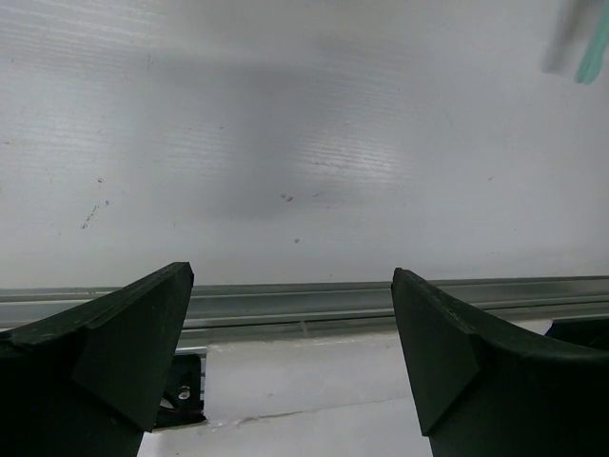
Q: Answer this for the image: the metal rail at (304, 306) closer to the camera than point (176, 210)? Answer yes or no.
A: No.
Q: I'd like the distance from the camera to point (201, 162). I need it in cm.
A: 23.3 cm.
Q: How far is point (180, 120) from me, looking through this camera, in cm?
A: 21.5 cm.
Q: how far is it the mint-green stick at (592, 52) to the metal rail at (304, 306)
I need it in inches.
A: 11.4 in.
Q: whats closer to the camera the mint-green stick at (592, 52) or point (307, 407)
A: The mint-green stick at (592, 52).
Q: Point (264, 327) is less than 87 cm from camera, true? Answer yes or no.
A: Yes.
